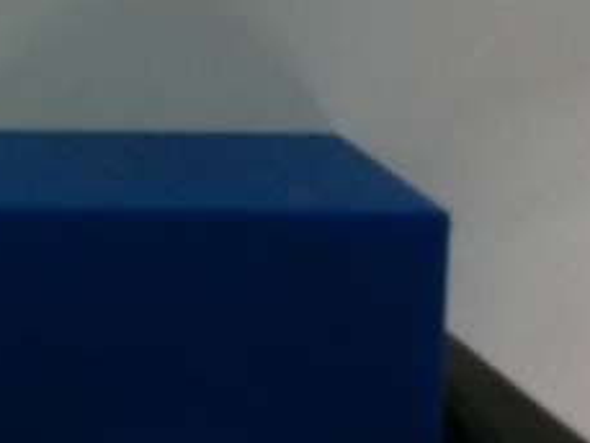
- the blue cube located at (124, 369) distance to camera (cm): 9.6
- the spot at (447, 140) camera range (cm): 14.6
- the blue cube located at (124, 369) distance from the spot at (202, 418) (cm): 0.8
